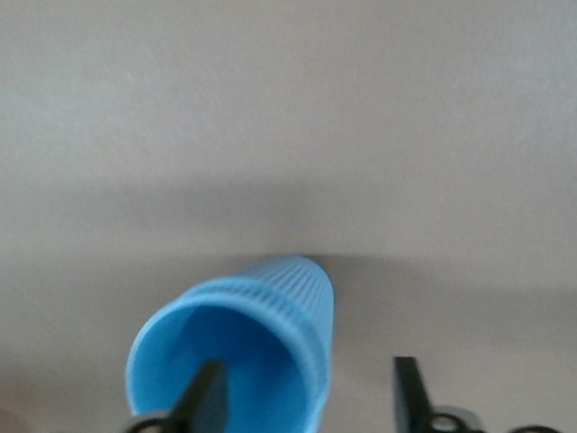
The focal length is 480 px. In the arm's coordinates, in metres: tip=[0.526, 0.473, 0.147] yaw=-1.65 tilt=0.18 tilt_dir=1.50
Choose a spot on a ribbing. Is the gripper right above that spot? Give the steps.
Ribbing: pixel (294, 291)
Going straight down, the gripper lands at: (364, 267)
Error right in the image: about -0.024 m
Error up in the image: about 0.009 m (as if seen from straight overhead; perspective puts the point's pixel below the landing spot)
Image right, in the arm's axes = (cos(yaw), sin(yaw)) = (cos(-1.65), sin(-1.65)) = (-0.079, -0.997)
Image up, in the arm's axes = (-sin(yaw), cos(yaw)) = (0.997, -0.079)
Move = error right * image right + error up * image up = -0.024 * (-0.079, -0.997) + 0.009 * (0.997, -0.079) = (0.011, 0.023) m
Target = tip + move = (0.526, 0.473) + (0.011, 0.023) = (0.537, 0.496) m
Length of the move = sqrt(0.011^2 + 0.023^2) = 0.025 m
Lined up (within 0.02 m)? 0.025 >= 0.02, so no
